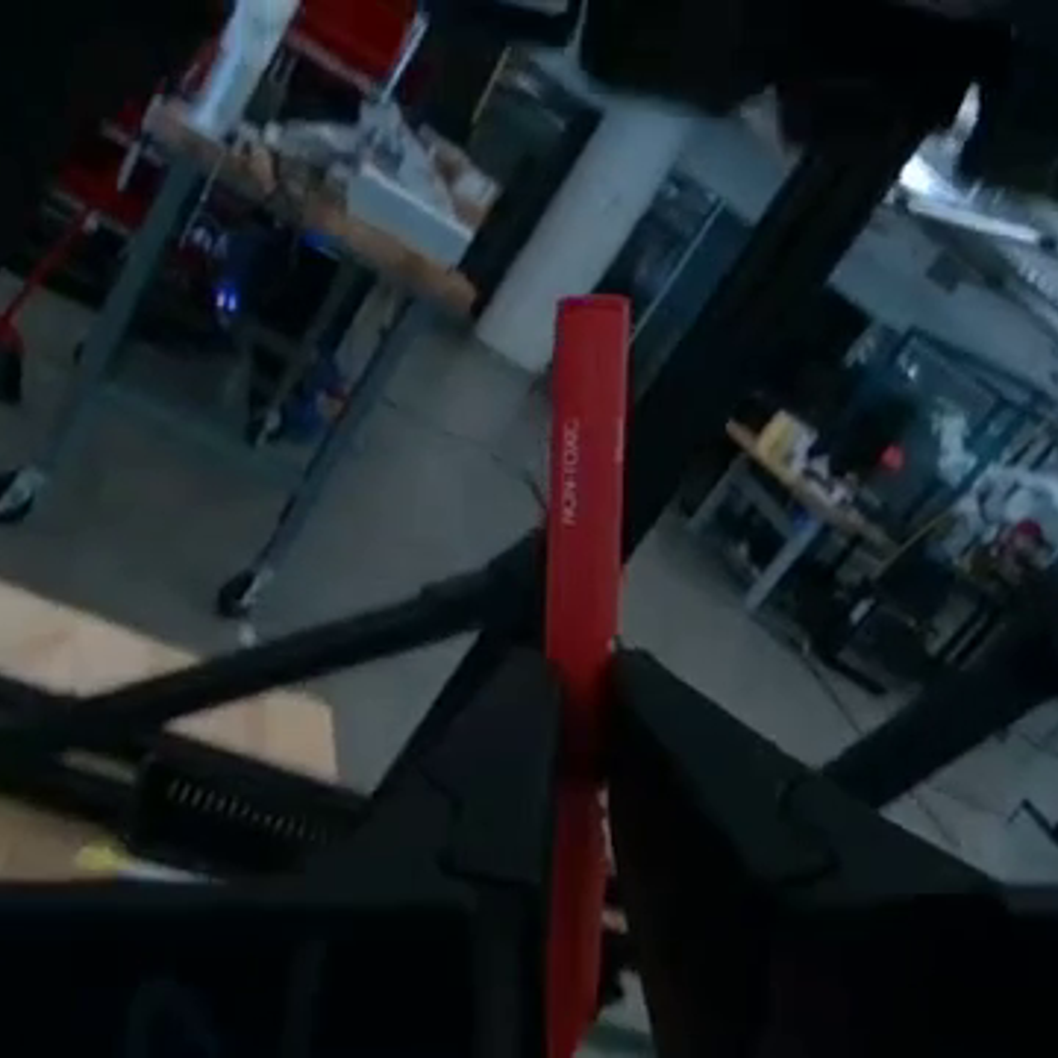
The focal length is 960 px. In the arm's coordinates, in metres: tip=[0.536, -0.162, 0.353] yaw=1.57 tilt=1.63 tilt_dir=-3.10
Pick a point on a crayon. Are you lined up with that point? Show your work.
Crayon: pixel (574, 633)
Going straight down, the gripper lands at: (587, 703)
Gap right in the image ≈ -0.006 m
Gap up in the image ≈ 0.000 m
Image right, in the arm's axes = (cos(yaw), sin(yaw)) = (cos(1.57), sin(1.57)) = (0.001, 1.000)
Image up, in the arm's axes = (-sin(yaw), cos(yaw)) = (-1.000, 0.001)
Move = gap right × image right + gap up × image up = -0.006 × (0.001, 1.000) + 0.000 × (-1.000, 0.001) = (0.000, -0.006) m
New position = tip + move = (0.536, -0.162) + (0.000, -0.006) = (0.536, -0.168) m
Length of the move = √(0.000² + (-0.006)²) = 0.006 m
Lined up (within 0.02 m)? 0.006 < 0.02, so yes
